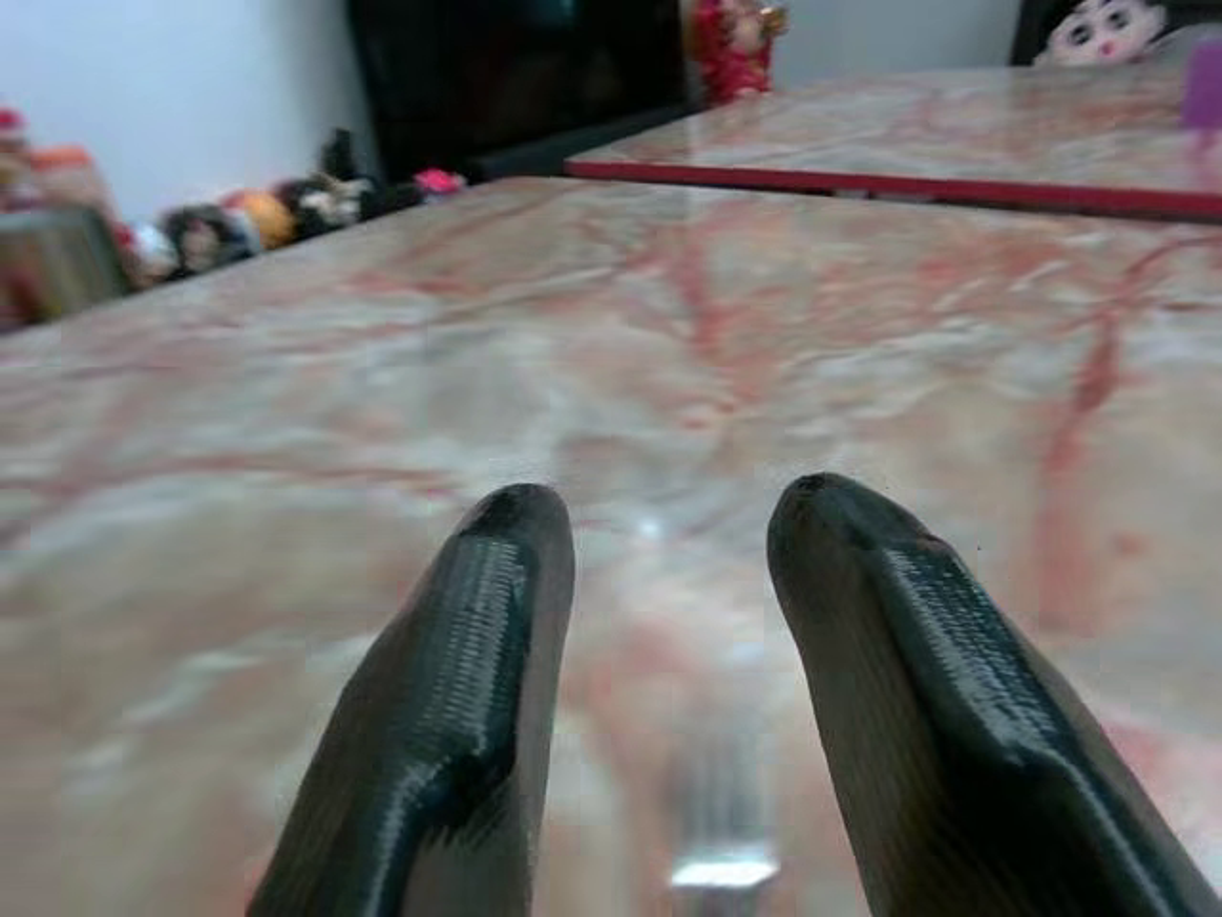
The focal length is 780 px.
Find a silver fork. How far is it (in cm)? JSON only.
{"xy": [728, 864], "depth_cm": 19.8}
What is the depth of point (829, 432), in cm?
37.4
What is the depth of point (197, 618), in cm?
30.5
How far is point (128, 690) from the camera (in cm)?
27.4
